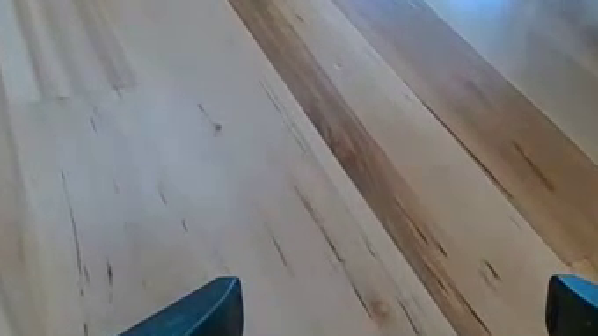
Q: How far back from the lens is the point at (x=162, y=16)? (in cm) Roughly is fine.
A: 23 cm
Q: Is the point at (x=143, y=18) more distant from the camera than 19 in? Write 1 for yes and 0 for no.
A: 0
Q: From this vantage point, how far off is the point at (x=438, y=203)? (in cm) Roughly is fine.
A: 17 cm
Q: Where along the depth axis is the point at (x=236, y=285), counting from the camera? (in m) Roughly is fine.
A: 0.10 m
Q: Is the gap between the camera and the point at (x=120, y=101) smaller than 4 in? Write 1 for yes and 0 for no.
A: 0
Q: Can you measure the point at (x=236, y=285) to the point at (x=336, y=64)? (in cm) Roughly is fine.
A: 14 cm
